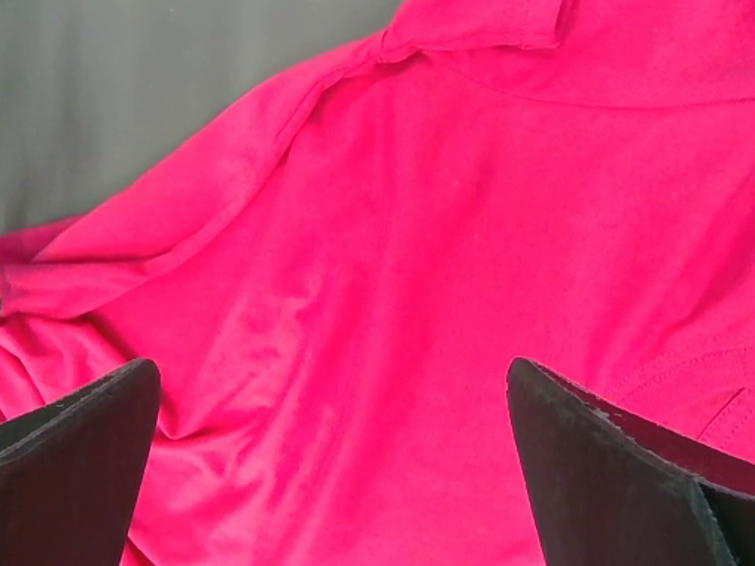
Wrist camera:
Looking down the gripper's axis, the fingertips are behind the cloth located at (560,169) by 5.1 inches.
Measured sideways from the fingers, the position of the cloth located at (560,169) is 3.9 inches to the right.
